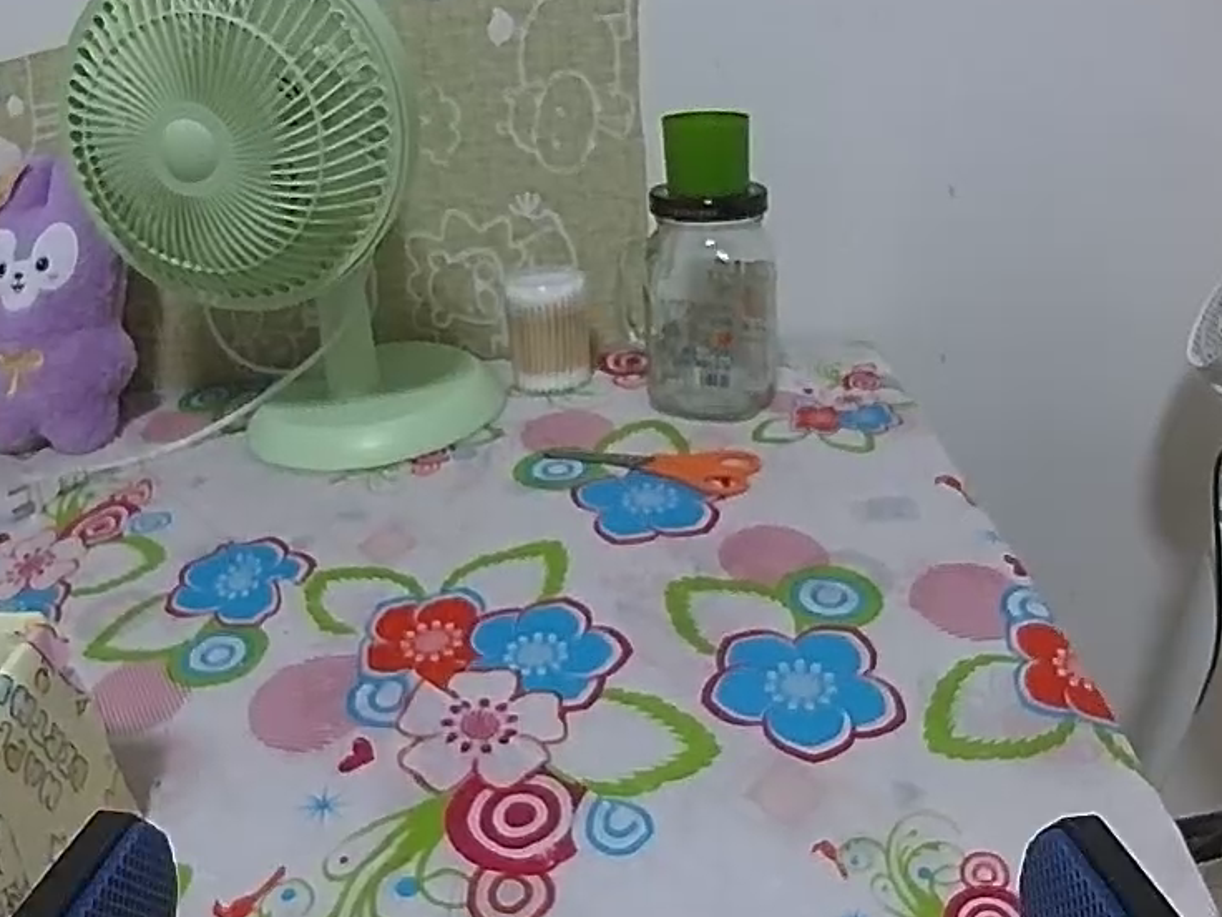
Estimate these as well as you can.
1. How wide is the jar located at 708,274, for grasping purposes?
3.1 inches
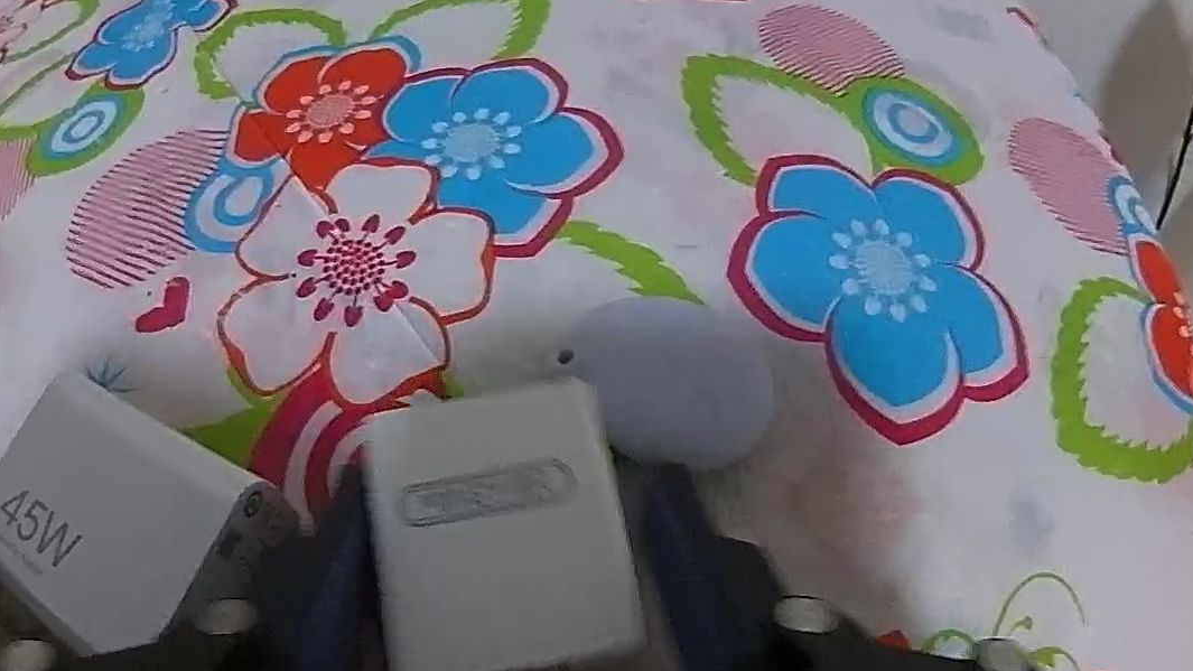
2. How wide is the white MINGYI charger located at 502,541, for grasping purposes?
1.5 inches
